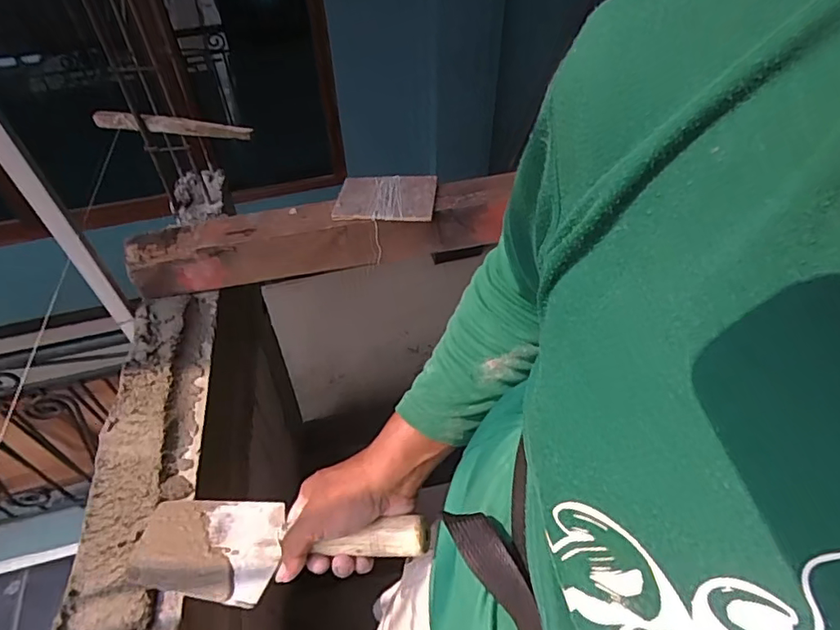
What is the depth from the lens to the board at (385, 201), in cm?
97.1
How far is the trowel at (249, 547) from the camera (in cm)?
48.9
